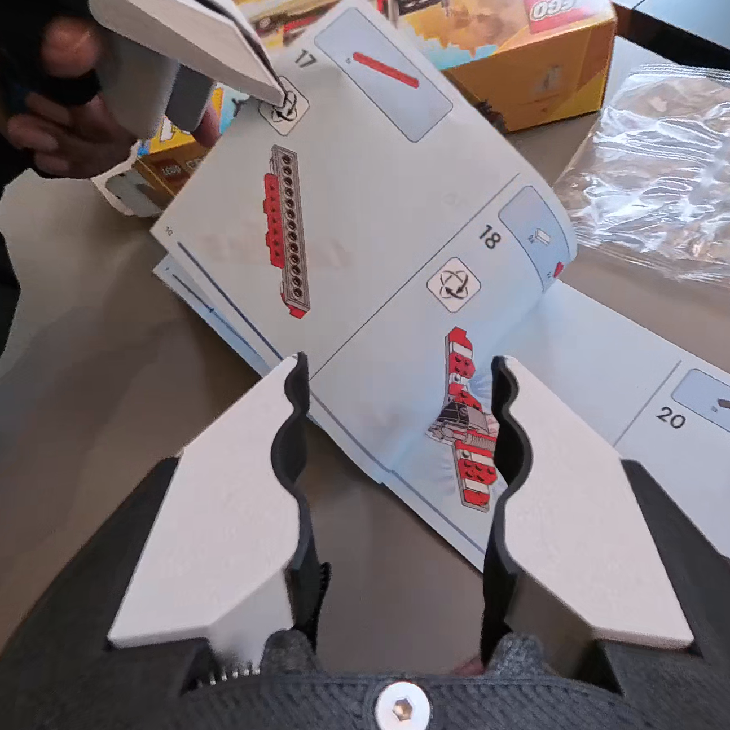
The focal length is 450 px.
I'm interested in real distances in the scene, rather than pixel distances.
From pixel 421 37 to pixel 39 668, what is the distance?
0.290 meters

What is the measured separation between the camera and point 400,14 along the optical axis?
0.861 feet

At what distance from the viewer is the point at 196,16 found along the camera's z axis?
6.75 inches

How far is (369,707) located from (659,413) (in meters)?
0.176

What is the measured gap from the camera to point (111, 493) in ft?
0.820

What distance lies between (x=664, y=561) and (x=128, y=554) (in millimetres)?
85

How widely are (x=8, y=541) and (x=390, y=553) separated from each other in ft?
0.705

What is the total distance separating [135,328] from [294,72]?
0.183m

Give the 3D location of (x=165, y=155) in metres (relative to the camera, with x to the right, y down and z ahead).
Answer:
(-0.112, -0.117, 0.284)

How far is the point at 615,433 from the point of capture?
0.177 metres

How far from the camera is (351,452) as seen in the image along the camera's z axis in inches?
7.38

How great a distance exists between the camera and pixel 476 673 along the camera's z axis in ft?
0.522

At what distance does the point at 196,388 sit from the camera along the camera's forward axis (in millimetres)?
262

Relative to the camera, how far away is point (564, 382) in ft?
0.635

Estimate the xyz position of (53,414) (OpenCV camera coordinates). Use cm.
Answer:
(-18.4, 3.3, 28.8)

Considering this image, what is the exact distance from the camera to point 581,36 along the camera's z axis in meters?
0.219

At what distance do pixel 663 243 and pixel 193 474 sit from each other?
221 mm

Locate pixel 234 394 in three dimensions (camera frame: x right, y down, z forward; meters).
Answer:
(-0.068, 0.018, 0.251)
